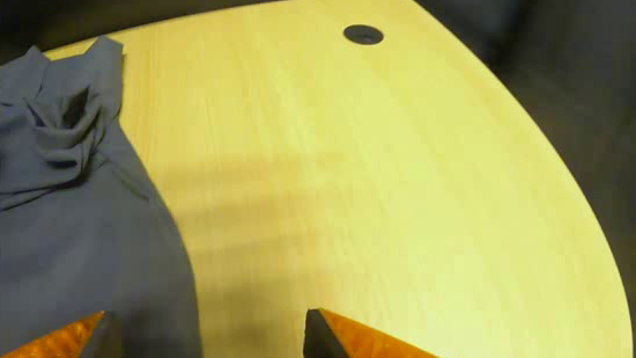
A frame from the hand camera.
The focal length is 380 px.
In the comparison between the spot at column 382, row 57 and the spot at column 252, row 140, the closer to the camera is the spot at column 252, row 140.
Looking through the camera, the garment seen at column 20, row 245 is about 25 centimetres away.
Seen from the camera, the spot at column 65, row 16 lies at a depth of 39 centimetres.
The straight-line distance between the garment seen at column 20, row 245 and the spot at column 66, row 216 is 6 centimetres.
